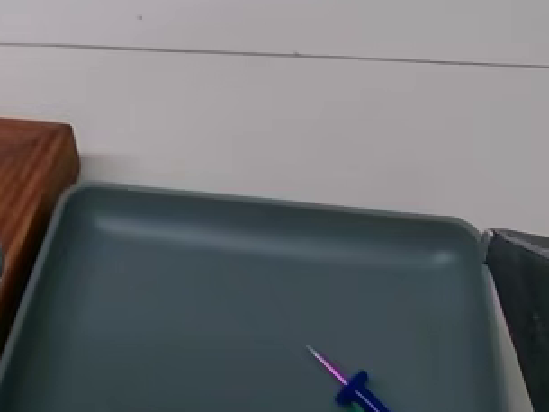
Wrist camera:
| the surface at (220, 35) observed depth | 22.9 cm |
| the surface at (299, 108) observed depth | 20.9 cm |
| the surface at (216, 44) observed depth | 22.6 cm |
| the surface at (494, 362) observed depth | 15.5 cm |
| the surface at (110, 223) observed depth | 16.7 cm |
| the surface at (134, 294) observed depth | 15.9 cm |
